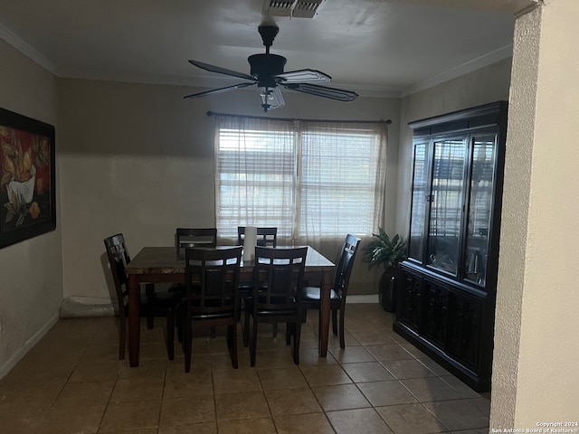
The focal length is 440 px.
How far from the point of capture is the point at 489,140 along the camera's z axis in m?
3.02

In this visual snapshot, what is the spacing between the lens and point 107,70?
4309 mm

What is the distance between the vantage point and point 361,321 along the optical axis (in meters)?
4.54

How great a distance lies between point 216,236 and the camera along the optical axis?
15.1ft

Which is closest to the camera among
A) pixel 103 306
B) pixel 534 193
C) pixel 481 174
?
pixel 534 193

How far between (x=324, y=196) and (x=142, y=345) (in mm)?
2460

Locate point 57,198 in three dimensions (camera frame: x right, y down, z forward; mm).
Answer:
(-2339, -187, 4387)

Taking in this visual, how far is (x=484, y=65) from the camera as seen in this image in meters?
3.61

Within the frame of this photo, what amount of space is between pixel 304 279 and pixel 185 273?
3.17 feet

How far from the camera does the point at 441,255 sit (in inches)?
143

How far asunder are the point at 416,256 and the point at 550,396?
107 inches

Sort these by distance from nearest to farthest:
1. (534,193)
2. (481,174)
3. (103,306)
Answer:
1. (534,193)
2. (481,174)
3. (103,306)

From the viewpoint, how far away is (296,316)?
3389 millimetres

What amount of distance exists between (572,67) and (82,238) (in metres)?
4.51

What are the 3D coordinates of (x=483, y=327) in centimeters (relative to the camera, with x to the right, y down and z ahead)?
(134, 76, 300)

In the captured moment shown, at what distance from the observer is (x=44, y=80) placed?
13.0ft

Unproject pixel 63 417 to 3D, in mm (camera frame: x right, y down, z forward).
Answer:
(-1350, 1199, 2604)

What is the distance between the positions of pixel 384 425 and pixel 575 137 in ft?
6.75

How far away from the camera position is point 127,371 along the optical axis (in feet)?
10.6

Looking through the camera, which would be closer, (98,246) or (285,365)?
(285,365)

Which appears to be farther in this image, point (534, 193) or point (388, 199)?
point (388, 199)

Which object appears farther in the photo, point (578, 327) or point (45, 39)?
point (45, 39)

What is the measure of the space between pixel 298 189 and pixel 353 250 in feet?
4.70
